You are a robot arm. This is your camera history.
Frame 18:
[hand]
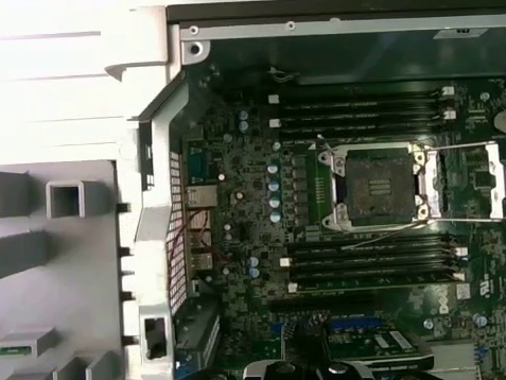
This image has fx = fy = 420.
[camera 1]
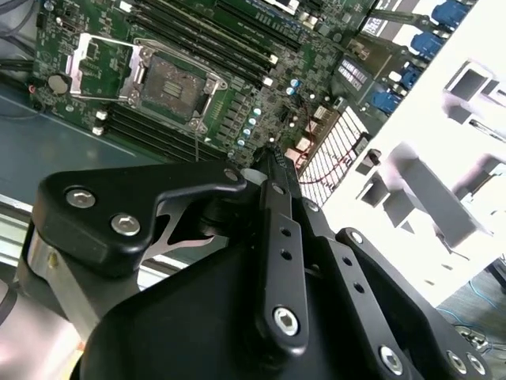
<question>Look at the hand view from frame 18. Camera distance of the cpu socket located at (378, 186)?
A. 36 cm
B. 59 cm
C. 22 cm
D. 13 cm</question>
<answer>A.</answer>
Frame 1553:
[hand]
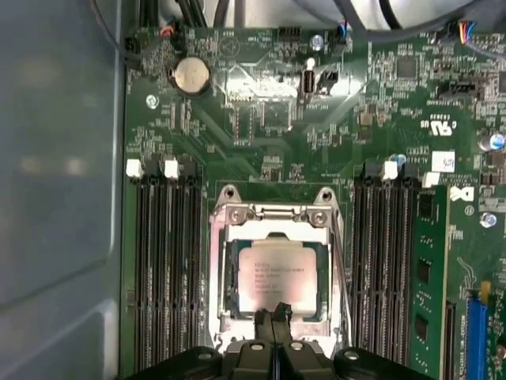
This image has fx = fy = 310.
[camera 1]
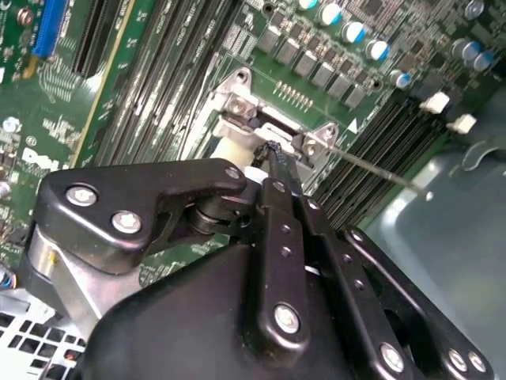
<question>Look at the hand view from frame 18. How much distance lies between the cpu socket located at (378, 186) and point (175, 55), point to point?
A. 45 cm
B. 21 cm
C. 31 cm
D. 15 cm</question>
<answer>B.</answer>
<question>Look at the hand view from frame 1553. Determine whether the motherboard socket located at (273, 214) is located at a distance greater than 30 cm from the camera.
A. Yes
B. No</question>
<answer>B.</answer>
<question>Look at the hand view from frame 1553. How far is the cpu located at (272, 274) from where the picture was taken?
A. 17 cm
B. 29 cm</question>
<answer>A.</answer>
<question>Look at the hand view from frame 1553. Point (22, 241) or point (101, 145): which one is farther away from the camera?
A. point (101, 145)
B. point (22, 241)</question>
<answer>A.</answer>
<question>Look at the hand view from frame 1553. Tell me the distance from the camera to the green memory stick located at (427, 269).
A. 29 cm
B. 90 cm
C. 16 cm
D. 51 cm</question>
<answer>C.</answer>
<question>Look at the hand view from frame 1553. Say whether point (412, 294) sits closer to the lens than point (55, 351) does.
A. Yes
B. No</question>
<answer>B.</answer>
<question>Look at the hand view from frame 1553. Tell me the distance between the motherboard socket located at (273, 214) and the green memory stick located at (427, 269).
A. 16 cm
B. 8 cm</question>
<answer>B.</answer>
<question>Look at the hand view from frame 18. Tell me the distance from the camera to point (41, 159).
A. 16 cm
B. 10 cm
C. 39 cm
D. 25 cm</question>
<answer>C.</answer>
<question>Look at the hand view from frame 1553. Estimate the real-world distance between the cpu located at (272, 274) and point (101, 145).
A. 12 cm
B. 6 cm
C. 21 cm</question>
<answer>A.</answer>
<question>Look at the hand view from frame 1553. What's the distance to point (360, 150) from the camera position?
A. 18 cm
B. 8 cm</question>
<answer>A.</answer>
